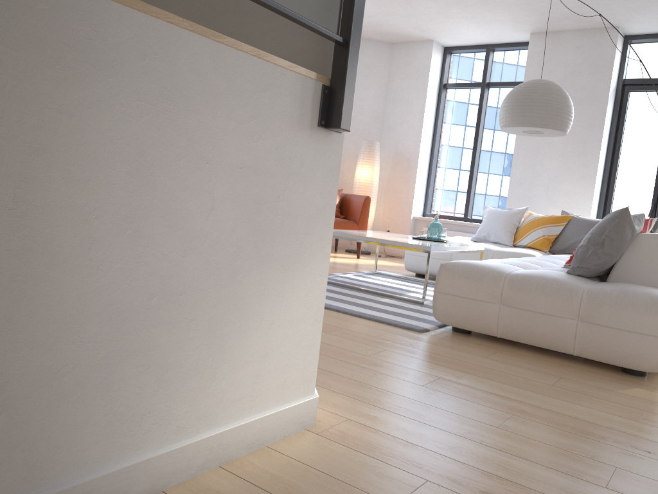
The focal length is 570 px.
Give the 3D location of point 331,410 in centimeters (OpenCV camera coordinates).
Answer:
(1, 56, 195)

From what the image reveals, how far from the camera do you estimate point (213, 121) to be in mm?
1304

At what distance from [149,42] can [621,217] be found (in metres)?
2.79

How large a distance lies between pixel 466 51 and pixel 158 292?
7599 mm

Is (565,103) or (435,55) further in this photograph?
(435,55)

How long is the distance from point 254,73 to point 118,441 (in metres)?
0.90

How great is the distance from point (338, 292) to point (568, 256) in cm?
225

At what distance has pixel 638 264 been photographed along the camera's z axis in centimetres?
325

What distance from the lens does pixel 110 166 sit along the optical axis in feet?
3.65

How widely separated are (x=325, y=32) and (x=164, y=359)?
3.06ft

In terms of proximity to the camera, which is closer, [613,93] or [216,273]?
[216,273]

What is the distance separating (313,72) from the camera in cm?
157

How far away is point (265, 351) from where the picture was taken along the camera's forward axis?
157 cm

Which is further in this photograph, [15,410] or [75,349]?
[75,349]

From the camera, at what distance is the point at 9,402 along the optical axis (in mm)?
1015

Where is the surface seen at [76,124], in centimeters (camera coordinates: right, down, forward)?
(-46, -22, 104)

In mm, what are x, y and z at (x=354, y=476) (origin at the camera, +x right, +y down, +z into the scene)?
(67, 601, 1495)

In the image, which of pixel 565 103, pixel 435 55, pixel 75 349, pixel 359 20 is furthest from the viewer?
pixel 435 55

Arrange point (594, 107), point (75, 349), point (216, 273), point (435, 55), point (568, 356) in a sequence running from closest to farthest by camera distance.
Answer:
point (75, 349) → point (216, 273) → point (568, 356) → point (594, 107) → point (435, 55)

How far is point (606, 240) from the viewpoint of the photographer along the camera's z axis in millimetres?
3182

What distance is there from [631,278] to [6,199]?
3.25 metres

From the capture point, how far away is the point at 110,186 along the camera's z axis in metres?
1.12

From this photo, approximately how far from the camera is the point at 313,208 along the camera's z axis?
65.3 inches
